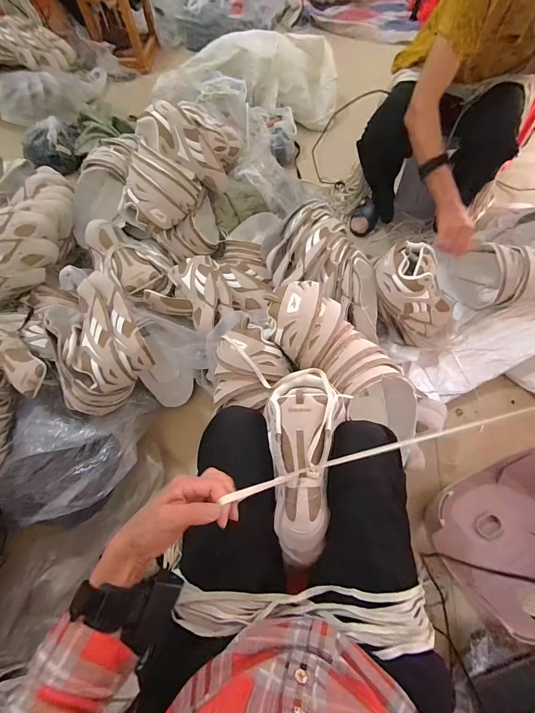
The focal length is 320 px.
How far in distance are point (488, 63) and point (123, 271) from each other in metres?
0.954

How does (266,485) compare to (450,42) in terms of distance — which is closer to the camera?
(266,485)

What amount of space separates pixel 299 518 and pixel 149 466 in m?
0.503

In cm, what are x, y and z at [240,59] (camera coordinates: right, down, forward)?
(-10.7, -118.8, 128.7)

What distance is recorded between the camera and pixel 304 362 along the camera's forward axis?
0.584 m

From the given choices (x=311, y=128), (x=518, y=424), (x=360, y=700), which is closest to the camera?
(x=360, y=700)

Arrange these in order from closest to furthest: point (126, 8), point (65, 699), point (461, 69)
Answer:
point (65, 699), point (461, 69), point (126, 8)

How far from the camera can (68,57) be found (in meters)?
1.607

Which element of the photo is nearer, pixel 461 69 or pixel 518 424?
pixel 461 69

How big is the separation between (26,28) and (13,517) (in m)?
2.037

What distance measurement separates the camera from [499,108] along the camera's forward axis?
78.6cm

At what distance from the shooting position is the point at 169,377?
35.50 inches

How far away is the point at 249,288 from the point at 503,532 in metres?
0.832

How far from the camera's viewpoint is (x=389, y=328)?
2.956ft

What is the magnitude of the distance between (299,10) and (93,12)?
1.081m

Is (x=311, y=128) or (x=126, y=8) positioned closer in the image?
(x=311, y=128)

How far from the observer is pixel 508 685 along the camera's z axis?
60.4cm

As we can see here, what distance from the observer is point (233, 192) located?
39.67 inches

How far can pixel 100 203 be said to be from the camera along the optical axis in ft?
3.184

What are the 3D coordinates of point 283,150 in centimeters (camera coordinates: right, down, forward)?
(6.4, -80.3, 125.6)

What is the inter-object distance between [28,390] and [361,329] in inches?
28.61

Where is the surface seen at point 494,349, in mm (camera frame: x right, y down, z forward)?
(600, -18, 852)

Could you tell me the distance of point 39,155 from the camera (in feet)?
4.369
